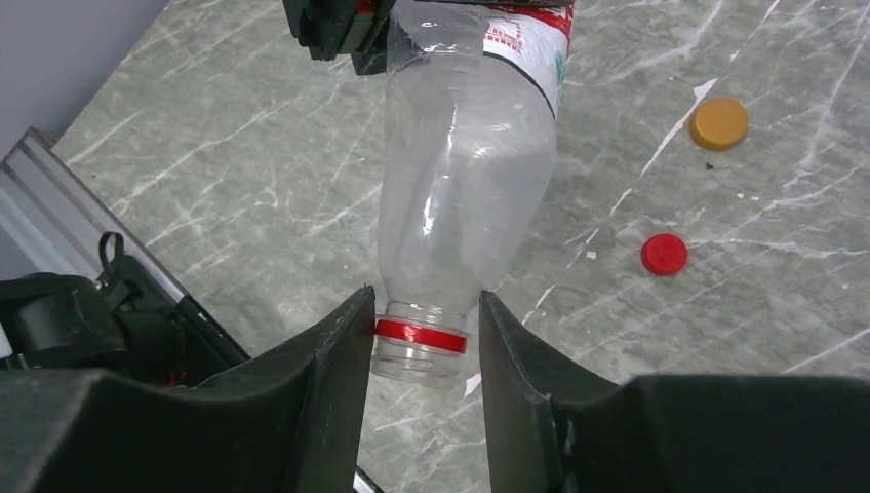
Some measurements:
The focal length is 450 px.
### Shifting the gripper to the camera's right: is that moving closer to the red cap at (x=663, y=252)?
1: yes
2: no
1

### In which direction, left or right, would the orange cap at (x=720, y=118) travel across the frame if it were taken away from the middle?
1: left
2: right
2

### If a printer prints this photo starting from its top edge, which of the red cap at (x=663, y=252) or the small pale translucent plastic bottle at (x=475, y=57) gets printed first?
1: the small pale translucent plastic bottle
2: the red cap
1

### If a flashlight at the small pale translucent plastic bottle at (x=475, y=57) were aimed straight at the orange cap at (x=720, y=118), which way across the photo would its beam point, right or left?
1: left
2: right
2

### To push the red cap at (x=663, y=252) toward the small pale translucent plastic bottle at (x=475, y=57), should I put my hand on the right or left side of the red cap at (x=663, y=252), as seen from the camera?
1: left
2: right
2

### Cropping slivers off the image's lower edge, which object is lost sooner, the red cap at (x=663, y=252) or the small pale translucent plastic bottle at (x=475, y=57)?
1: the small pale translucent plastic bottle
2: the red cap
2

